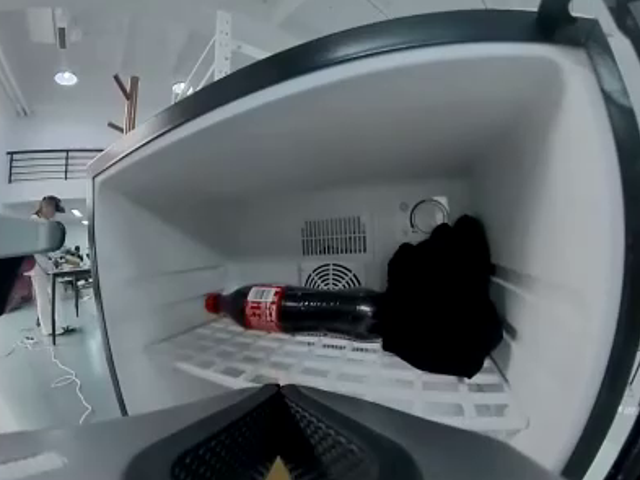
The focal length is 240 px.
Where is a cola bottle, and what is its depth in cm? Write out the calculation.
Location: (298, 309)
Opposite edges: (293, 333), (295, 286)
Apparent size = sqrt((295 - 293)^2 + (333 - 286)^2) = 47 px
Real size: about 5.5 cm
Depth = focal length * real size / apparent size = 240 * 5.5 / 47 = 28.1 cm
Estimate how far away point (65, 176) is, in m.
4.383
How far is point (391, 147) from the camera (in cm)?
17.2
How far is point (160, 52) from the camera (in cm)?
299.9
